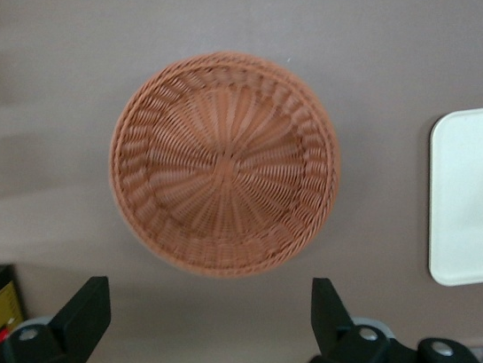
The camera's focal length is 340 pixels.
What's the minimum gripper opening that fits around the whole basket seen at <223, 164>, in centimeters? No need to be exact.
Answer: roughly 29cm
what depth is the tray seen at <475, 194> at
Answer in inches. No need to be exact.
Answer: roughly 20in
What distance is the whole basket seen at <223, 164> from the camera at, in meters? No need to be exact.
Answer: roughly 0.48m
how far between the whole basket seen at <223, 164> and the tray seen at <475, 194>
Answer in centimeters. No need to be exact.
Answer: roughly 37cm
